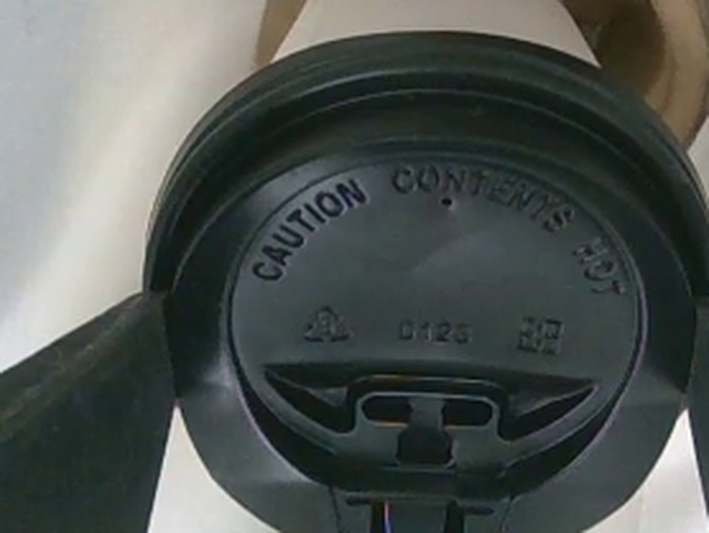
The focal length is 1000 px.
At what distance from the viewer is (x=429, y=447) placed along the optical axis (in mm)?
146

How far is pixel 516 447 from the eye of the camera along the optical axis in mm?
145

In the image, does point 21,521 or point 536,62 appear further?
point 536,62

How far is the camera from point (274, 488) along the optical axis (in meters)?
0.152

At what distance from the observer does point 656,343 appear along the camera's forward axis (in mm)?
133

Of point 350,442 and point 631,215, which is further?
point 350,442

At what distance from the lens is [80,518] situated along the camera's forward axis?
114mm

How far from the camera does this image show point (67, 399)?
11.0 cm

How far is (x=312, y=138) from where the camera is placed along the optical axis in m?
0.125

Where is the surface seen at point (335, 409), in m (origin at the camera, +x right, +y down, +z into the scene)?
(-0.002, 0.020, 0.144)

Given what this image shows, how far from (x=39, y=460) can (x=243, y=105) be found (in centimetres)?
5.1

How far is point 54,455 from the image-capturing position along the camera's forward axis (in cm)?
10.7

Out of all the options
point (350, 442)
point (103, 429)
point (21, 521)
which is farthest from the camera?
point (350, 442)

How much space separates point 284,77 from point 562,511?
0.251 ft

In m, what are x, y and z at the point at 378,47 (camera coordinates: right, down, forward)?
(0.003, -0.028, 0.128)

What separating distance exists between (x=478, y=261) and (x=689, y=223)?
0.096ft

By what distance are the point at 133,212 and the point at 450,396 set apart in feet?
0.572

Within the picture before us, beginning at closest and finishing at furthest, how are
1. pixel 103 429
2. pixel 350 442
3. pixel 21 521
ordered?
pixel 21 521 < pixel 103 429 < pixel 350 442

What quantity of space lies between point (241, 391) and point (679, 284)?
62 millimetres

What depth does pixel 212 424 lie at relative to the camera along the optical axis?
147 millimetres

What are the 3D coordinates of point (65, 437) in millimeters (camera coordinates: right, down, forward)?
(-30, 18, 109)
